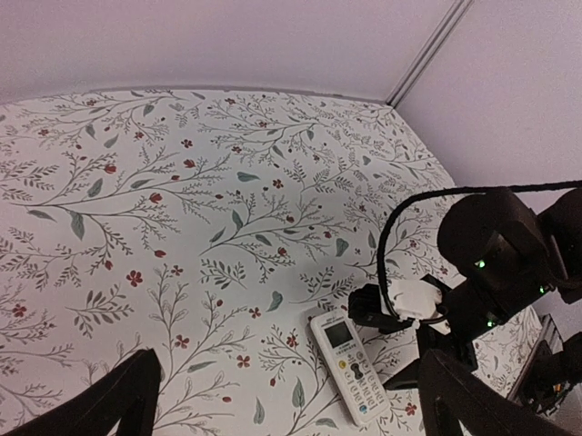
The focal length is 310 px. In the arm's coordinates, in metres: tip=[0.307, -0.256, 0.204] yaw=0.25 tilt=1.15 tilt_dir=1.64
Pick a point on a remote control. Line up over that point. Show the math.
Remote control: at (350, 367)
Spot straight below the gripper: (200, 401)
Offset right in the picture: about 0.145 m
Offset up in the picture: about 0.043 m
Picture right, in the arm's axes = (cos(yaw), sin(yaw)) = (cos(0.25), sin(0.25)) = (0.969, 0.247)
Picture up, in the arm's axes = (-sin(yaw), cos(yaw)) = (-0.247, 0.969)
Move = offset right * picture right + offset up * picture up = 0.145 * (0.969, 0.247) + 0.043 * (-0.247, 0.969) = (0.130, 0.077) m
New position = tip + move = (0.307, -0.256) + (0.130, 0.077) = (0.437, -0.179) m
Length of the move = sqrt(0.130^2 + 0.077^2) = 0.151 m
Lined up before the move (within 0.02 m)? 0.151 >= 0.02, so no
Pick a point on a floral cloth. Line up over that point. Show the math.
Floral cloth: at (183, 222)
Spot straight below the gripper: (200, 401)
Offset right in the picture: about -0.048 m
Offset up in the picture: about 0.190 m
Picture right, in the arm's axes = (cos(yaw), sin(yaw)) = (cos(0.25), sin(0.25)) = (0.969, 0.247)
Picture up, in the arm's axes = (-sin(yaw), cos(yaw)) = (-0.247, 0.969)
Move = offset right * picture right + offset up * picture up = -0.048 * (0.969, 0.247) + 0.190 * (-0.247, 0.969) = (-0.093, 0.172) m
New position = tip + move = (0.307, -0.256) + (-0.093, 0.172) = (0.214, -0.084) m
Length of the move = sqrt((-0.093)^2 + 0.172^2) = 0.196 m
Lined up before the move (within 0.02 m)? 0.196 >= 0.02, so no
